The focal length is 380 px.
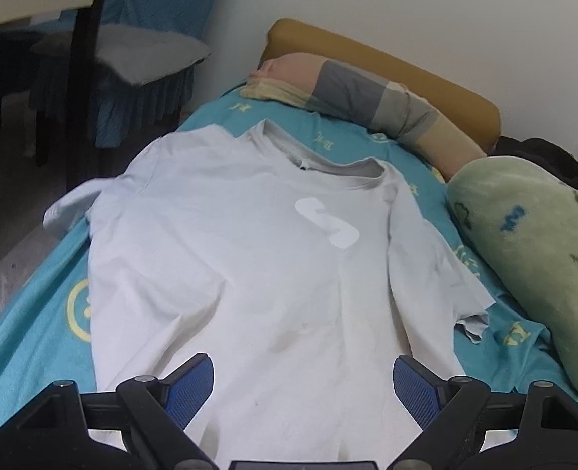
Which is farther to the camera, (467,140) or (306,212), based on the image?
(467,140)

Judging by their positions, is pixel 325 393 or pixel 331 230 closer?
pixel 325 393

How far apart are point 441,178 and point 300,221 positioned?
1.750ft

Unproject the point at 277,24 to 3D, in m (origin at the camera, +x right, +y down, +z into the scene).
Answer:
(-0.041, -0.685, 1.076)

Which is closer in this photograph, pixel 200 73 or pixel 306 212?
pixel 306 212

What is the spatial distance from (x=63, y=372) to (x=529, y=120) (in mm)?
1496

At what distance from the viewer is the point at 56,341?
0.254 m

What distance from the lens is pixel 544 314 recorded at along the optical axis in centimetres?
44.9

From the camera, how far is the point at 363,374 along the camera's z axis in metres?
0.302

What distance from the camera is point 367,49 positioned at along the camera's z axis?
1.081 meters

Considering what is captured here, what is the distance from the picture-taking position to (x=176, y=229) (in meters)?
0.386

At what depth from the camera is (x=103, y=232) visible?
0.340 metres

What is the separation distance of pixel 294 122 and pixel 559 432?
75.8 centimetres

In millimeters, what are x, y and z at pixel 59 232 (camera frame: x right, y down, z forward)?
(-283, -8, 399)

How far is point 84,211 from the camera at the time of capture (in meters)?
0.393

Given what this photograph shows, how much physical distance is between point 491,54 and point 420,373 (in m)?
1.342

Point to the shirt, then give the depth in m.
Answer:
(251, 273), 0.364 m

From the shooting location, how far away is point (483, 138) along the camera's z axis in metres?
1.112
